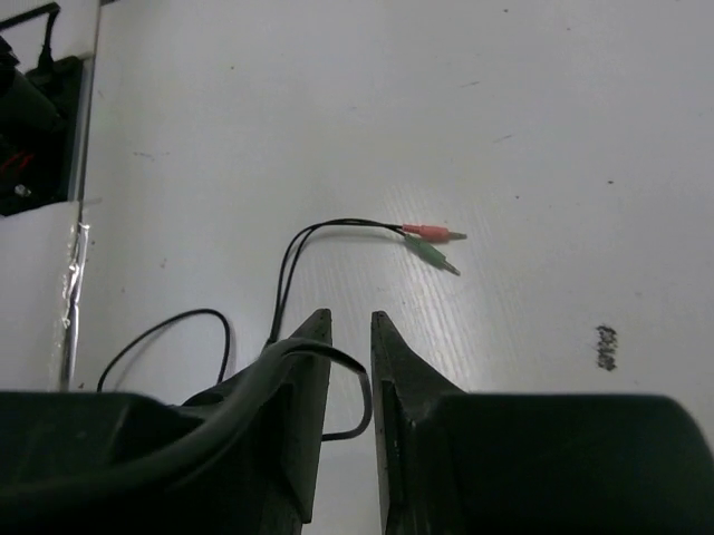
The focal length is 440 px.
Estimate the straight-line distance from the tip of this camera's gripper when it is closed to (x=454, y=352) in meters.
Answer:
0.16

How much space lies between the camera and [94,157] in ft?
1.42

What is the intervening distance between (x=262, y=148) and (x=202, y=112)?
8.9 cm

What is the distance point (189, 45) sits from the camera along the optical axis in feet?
1.55

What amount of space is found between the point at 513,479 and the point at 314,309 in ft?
0.95

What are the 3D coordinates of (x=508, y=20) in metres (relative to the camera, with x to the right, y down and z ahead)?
(0.129, -0.222, 0.395)

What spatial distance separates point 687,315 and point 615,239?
0.06m

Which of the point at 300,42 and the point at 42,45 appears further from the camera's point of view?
the point at 42,45

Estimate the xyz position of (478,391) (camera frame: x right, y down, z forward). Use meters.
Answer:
(0.020, 0.023, 0.080)

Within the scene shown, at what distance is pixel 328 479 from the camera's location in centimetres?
27.3

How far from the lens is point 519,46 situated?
38.0 centimetres

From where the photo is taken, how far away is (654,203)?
11.85 inches

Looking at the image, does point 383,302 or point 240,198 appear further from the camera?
point 240,198

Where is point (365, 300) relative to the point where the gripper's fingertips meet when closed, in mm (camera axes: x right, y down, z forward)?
(5, 7, 167)

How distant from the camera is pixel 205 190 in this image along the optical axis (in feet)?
1.27

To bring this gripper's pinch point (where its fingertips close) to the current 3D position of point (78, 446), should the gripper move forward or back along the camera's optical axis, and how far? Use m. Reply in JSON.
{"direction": "back", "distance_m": 0.113}

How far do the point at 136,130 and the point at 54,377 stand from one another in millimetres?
244

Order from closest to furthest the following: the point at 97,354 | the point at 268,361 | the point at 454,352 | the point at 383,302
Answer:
the point at 268,361 → the point at 454,352 → the point at 383,302 → the point at 97,354

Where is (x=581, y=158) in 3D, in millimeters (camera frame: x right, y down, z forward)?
(161, -79, 326)

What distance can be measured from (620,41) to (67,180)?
51.8 cm

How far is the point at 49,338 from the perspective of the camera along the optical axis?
0.35 m

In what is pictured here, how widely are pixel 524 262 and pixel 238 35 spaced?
38.2 centimetres

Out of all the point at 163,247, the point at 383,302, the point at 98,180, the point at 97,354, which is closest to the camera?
the point at 383,302

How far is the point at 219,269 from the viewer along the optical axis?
35.2 cm

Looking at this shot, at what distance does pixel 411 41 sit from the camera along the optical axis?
1.340 feet

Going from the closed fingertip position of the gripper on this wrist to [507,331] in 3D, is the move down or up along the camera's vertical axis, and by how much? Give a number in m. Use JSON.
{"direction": "down", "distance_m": 0.025}

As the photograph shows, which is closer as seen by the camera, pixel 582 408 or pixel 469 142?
pixel 582 408
